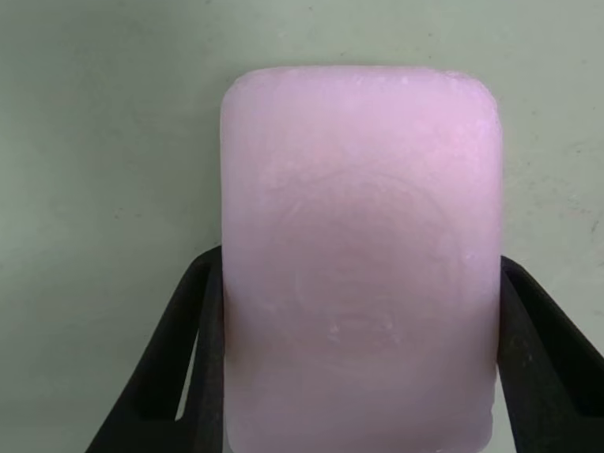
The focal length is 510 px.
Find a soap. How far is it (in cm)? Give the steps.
Position in the image: (362, 144)
Edges: (223, 267), (499, 267)
Size in pixels = 499 - 223 = 276 px
Real size: about 6.2 cm
Depth = focal length * real size / size in pixels = 510 * 6.2 / 276 = 11.5 cm
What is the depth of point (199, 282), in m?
0.117
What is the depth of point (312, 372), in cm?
11.4
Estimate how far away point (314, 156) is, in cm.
11.0
